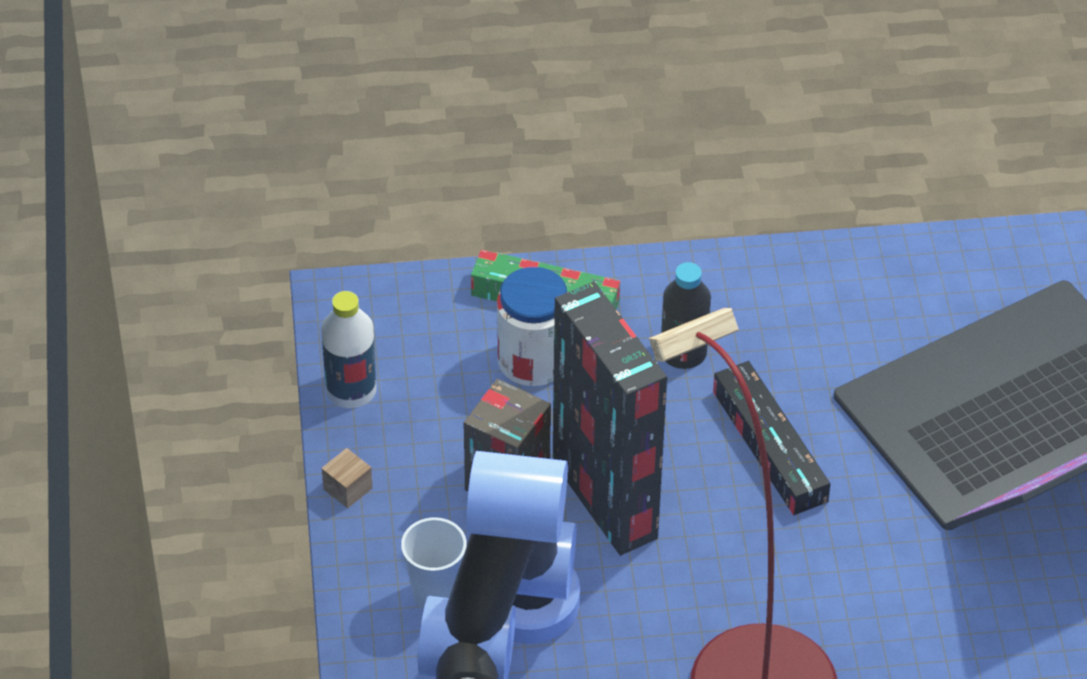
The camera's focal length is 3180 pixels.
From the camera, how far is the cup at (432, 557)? 358 centimetres
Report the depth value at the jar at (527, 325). 370 centimetres
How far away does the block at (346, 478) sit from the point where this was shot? 365 centimetres
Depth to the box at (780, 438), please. 369 centimetres
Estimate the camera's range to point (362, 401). 376 centimetres
